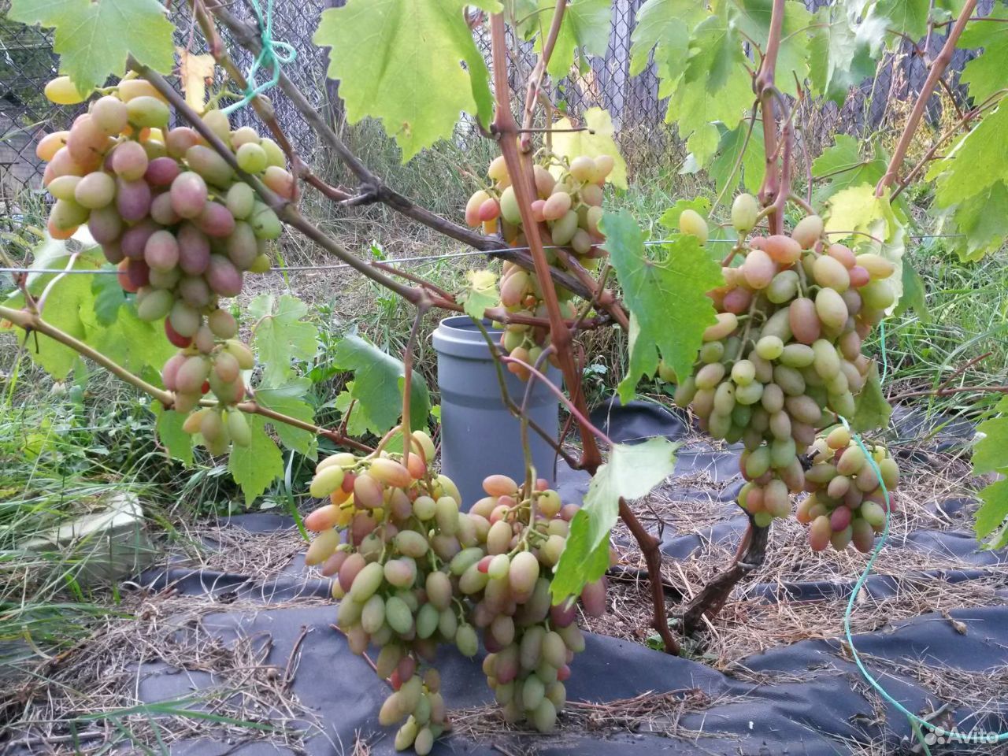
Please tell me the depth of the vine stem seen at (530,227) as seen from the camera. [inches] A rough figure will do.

34in

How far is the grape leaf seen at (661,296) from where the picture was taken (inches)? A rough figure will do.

32in

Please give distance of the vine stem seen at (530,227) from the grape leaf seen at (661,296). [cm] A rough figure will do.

13cm

